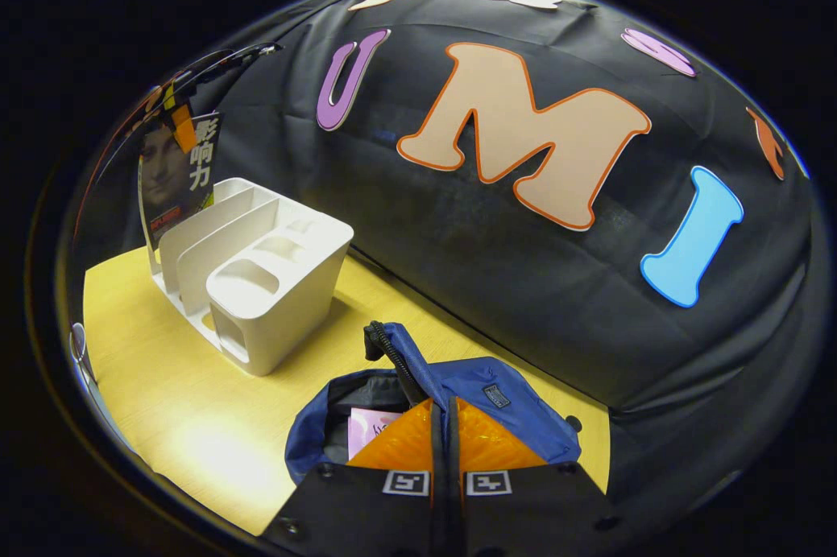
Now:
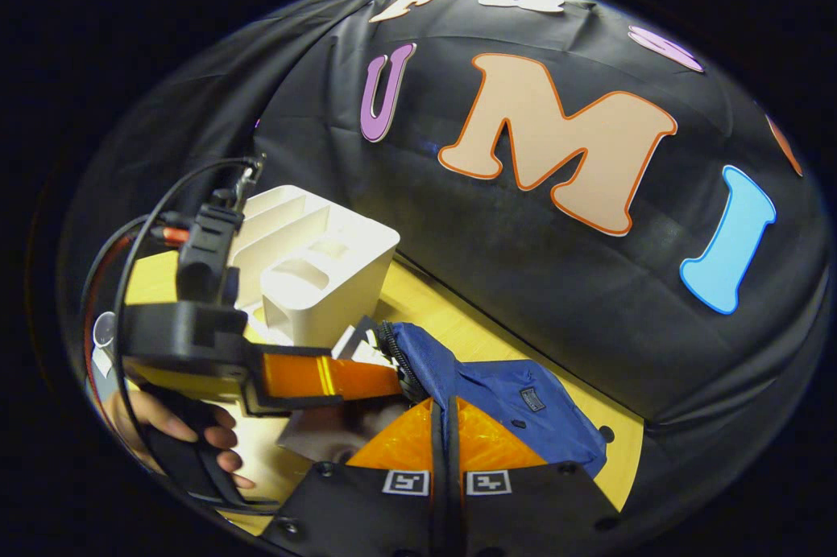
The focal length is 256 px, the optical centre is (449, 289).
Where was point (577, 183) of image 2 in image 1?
[541, 177]
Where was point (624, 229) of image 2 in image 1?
[586, 224]
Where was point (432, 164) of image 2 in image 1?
[390, 154]
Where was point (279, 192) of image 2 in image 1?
[227, 186]
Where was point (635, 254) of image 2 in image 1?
[596, 249]
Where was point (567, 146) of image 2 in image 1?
[534, 140]
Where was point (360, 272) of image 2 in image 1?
[314, 271]
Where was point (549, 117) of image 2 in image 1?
[518, 109]
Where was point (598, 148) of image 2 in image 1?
[567, 143]
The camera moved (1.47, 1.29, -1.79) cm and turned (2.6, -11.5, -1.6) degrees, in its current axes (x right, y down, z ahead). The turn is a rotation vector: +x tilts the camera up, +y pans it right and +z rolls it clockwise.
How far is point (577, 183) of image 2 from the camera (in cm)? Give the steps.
In image 1: (541, 177)
Lens distortion: too large to triangulate
Depth by eye ≈ 34.5 cm
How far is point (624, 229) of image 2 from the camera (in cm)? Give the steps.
In image 1: (586, 224)
Lens distortion: too large to triangulate
Depth by eye ≈ 34.2 cm
